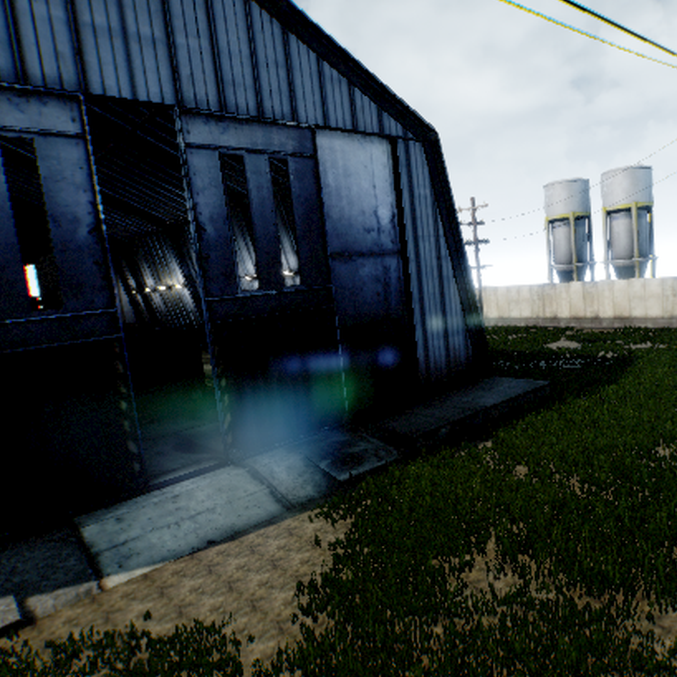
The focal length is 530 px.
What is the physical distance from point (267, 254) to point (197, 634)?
36.5 feet

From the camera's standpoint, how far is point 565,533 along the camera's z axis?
10903 mm

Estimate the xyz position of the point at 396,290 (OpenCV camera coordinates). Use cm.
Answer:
(239, -192, 2100)

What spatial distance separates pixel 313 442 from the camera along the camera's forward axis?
1791 cm

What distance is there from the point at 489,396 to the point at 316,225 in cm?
945

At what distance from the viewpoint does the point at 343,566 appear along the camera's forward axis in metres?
11.0

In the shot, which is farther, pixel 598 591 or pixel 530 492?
pixel 530 492

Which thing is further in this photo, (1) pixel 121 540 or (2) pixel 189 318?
(2) pixel 189 318

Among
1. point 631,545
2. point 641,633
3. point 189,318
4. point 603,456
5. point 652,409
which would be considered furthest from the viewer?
point 189,318

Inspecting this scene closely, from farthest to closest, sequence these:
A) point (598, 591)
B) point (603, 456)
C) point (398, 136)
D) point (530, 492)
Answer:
point (398, 136) → point (603, 456) → point (530, 492) → point (598, 591)

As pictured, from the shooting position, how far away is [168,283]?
52.0 metres

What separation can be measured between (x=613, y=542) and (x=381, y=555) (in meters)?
4.67

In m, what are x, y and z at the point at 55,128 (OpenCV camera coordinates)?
(-6.82, -5.17, 14.20)

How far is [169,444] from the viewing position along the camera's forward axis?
2016 centimetres

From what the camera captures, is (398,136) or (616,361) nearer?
(398,136)

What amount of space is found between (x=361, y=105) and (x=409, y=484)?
45.4 feet

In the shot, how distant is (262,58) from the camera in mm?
17446

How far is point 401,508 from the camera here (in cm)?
1306

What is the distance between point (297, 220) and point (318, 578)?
37.4 ft

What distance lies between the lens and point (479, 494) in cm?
1310

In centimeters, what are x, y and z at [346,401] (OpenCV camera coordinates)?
(40, 229, 1946)

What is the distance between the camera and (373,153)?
2014 cm

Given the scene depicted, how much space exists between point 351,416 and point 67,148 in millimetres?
11877
